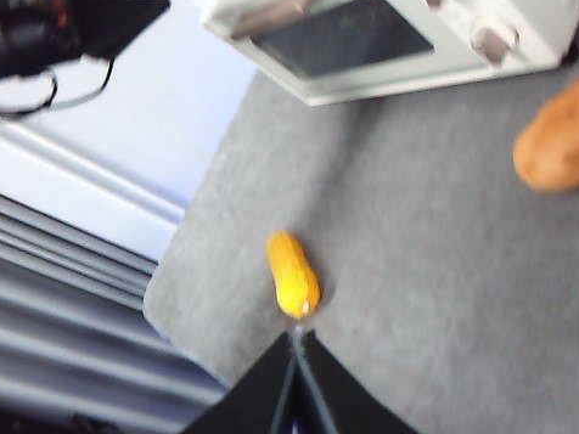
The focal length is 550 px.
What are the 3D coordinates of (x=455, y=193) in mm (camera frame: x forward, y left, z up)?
(499, -152, 21)

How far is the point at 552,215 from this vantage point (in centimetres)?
41.3

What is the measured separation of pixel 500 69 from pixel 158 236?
1.26 metres

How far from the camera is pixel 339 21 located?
20.44 inches

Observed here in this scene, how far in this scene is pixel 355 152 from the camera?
2.127 feet

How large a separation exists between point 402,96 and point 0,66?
0.40 meters

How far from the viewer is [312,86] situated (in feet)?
2.28

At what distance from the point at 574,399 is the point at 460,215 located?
186mm

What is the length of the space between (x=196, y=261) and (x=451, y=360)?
0.50 meters

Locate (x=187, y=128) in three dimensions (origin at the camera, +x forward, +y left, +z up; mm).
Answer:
(1506, 275, 241)

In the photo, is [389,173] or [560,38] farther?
[389,173]

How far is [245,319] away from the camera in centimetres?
67.1

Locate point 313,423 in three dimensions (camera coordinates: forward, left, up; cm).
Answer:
(9.9, -0.4, -3.8)

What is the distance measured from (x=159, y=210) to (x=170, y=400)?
61.0cm

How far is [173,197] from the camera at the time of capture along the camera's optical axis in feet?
5.15

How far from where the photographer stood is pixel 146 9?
0.45 m

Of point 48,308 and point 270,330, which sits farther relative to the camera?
point 48,308

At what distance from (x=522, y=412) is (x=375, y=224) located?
245 millimetres

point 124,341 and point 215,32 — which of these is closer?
point 215,32

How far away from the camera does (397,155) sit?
58.7cm

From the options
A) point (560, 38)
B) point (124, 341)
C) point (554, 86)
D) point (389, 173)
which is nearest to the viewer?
point (560, 38)

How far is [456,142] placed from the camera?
526 mm

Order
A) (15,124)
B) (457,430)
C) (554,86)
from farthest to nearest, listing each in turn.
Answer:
(15,124), (554,86), (457,430)
